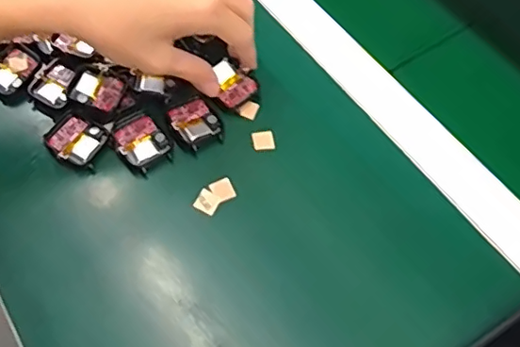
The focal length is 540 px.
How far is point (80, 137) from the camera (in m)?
0.41
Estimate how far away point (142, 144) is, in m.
0.41
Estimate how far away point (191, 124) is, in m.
0.41
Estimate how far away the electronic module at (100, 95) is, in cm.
42.6
